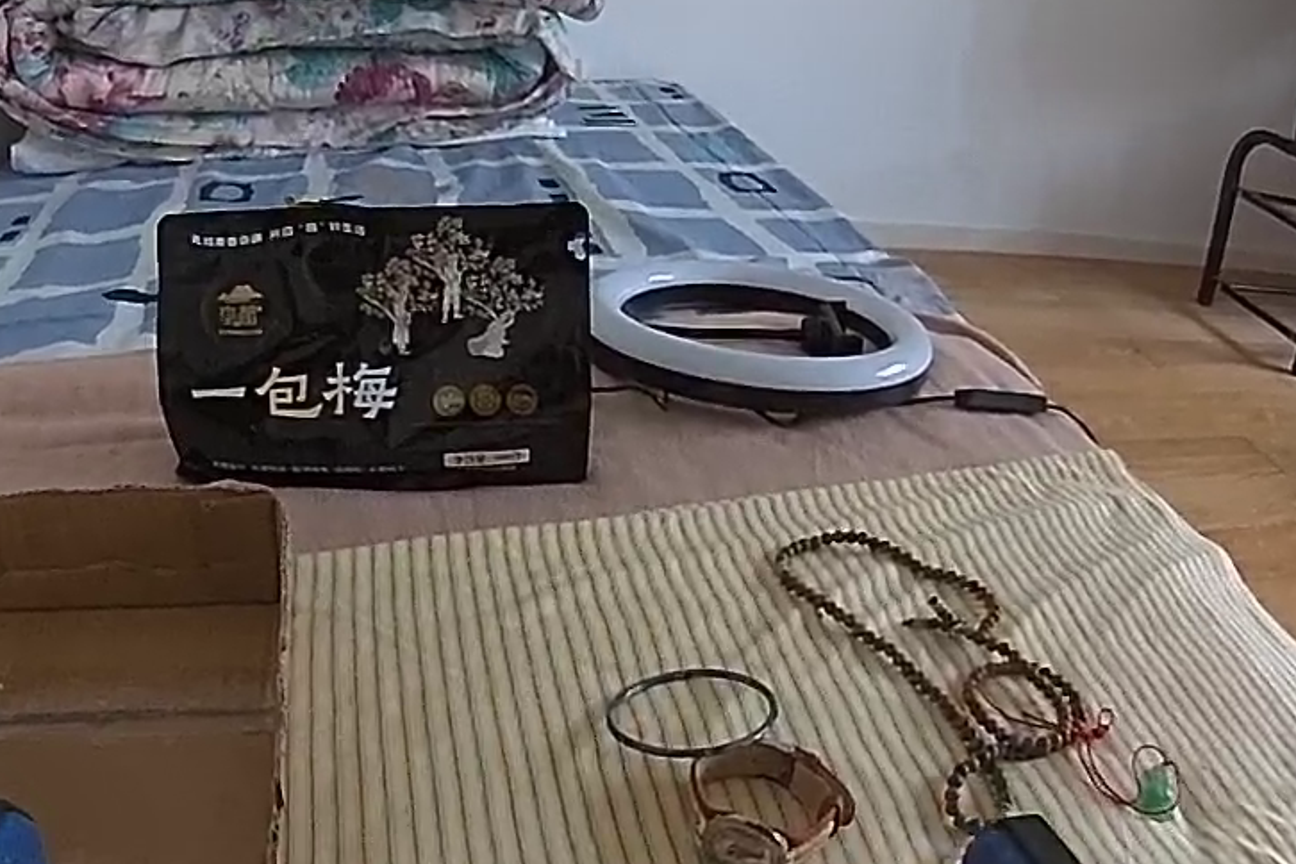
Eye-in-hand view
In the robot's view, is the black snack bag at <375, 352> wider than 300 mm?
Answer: no
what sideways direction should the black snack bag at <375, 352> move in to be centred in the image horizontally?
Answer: right
